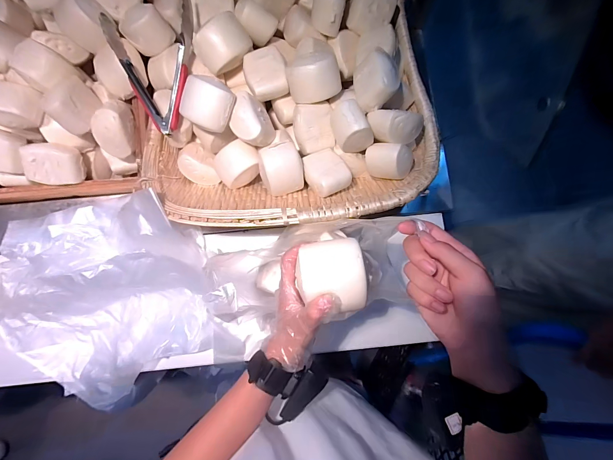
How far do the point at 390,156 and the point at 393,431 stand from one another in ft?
1.330

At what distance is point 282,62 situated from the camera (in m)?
0.491

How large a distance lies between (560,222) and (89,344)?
924mm

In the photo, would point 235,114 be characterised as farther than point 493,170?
No

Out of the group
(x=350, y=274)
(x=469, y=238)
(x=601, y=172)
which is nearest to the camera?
(x=350, y=274)

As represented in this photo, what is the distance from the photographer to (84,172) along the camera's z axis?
54.2 centimetres

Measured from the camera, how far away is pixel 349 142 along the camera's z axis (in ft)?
1.571

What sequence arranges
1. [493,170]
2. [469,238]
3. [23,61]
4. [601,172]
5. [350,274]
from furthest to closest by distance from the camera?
[601,172] > [493,170] > [469,238] > [23,61] > [350,274]

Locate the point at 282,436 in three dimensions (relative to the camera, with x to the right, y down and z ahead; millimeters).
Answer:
(-30, 259, 372)

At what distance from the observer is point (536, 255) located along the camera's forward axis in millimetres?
602

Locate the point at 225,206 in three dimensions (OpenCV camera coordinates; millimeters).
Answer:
(-138, -39, 501)

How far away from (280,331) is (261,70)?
411 mm

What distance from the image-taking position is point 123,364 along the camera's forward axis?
1.684ft

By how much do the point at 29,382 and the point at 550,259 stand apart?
1005 mm

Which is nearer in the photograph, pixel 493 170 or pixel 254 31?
pixel 254 31

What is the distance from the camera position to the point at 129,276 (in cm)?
50.4

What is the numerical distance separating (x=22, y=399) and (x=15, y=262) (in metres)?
1.135

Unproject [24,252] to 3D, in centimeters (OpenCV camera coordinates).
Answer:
(-49.2, 4.0, 51.6)

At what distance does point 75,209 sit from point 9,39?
303 mm

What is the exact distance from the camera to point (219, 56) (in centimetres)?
49.1

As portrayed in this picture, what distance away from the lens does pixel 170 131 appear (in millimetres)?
491

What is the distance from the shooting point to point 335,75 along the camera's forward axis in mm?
474
